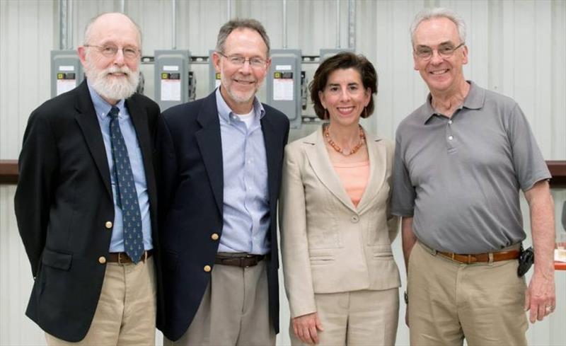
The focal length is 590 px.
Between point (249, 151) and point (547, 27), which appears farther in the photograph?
point (547, 27)

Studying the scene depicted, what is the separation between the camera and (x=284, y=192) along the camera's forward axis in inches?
87.3

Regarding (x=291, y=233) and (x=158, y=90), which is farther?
(x=158, y=90)

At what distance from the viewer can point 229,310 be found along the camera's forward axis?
6.80 feet

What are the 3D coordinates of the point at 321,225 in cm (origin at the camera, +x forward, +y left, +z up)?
(215, -14, -19)

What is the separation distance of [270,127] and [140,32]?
0.57 m

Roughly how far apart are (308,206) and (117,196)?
0.69 meters

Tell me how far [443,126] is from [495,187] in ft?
0.93

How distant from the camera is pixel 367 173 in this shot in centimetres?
220

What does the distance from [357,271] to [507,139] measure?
0.69 metres

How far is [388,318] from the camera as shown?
2131 mm

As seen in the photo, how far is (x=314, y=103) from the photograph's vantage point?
2.34 m

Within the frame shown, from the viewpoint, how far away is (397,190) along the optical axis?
7.38ft

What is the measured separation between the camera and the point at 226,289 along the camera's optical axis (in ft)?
6.79

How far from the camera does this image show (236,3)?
3836 millimetres

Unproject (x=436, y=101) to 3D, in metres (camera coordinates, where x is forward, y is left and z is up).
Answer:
(2.19, -0.56, 0.26)

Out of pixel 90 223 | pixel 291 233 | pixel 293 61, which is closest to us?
pixel 90 223

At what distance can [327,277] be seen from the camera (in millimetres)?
2107

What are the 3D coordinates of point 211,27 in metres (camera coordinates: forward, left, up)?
(3.84, 0.46, 0.94)

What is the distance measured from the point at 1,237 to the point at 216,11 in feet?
6.74

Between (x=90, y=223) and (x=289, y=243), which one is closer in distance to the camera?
(x=90, y=223)

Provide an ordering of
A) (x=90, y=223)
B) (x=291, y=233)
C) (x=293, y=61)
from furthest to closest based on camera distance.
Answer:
(x=293, y=61), (x=291, y=233), (x=90, y=223)

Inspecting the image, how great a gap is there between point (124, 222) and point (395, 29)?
97.9 inches
